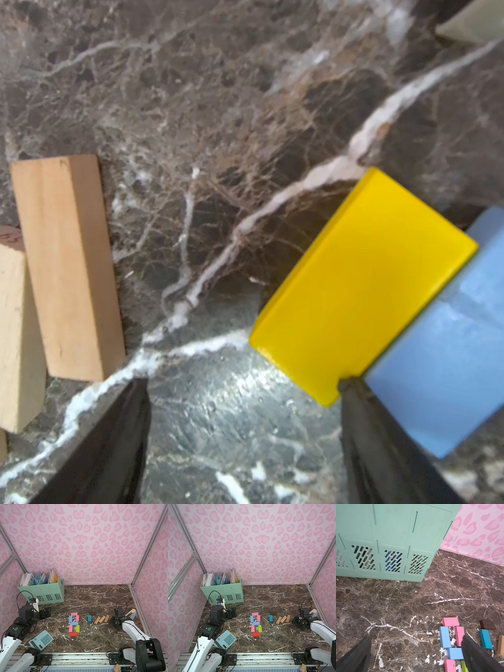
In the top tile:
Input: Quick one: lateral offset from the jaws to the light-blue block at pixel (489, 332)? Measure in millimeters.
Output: Around 60 millimeters to the right.
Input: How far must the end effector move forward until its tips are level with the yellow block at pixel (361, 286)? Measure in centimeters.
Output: 0.8 centimeters more.
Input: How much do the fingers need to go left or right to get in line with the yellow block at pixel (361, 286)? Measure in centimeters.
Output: My estimate is 3.1 centimeters to the right.
